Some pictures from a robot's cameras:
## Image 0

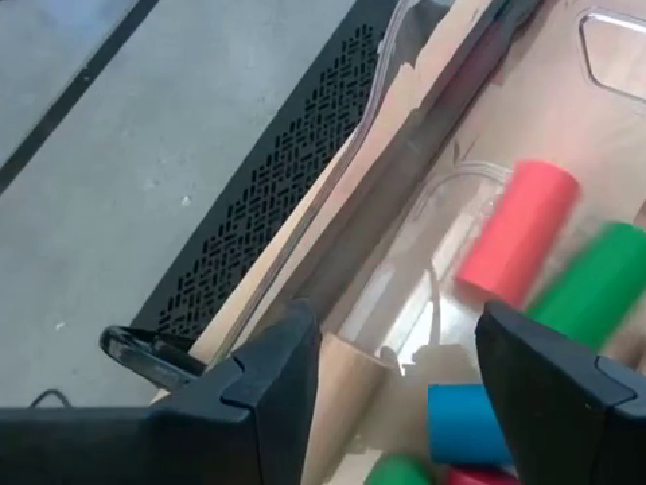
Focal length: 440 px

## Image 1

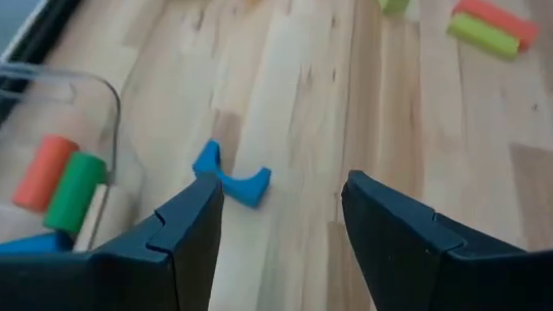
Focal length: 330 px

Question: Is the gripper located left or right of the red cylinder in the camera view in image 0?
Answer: left

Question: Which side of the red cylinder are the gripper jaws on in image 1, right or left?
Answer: right

